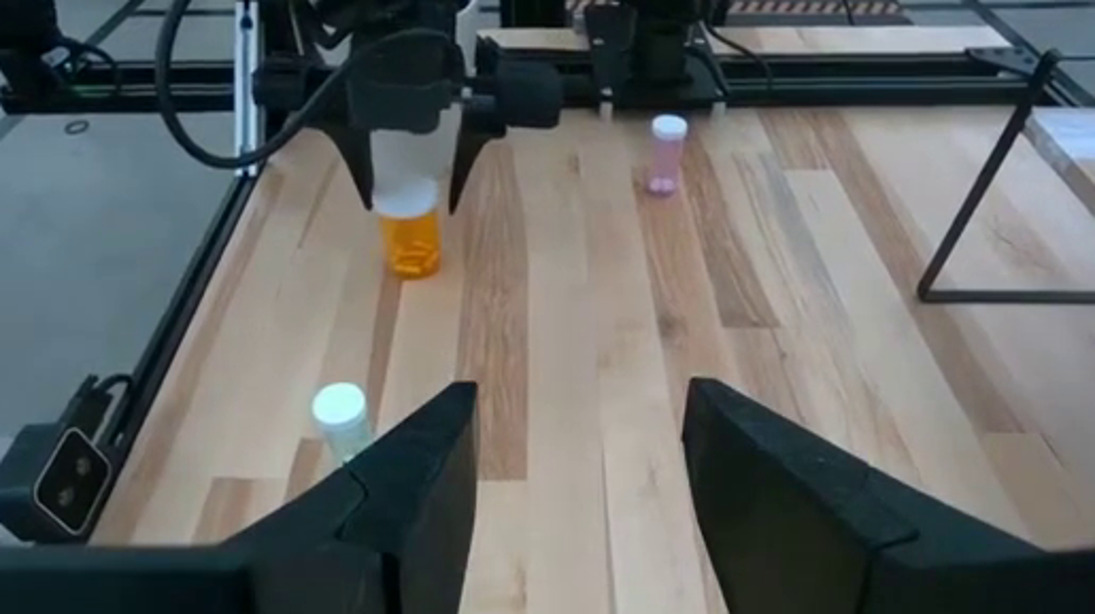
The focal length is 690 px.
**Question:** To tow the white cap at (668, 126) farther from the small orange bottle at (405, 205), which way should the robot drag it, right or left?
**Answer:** right

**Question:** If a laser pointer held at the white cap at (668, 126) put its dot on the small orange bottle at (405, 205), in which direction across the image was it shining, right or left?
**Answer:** left

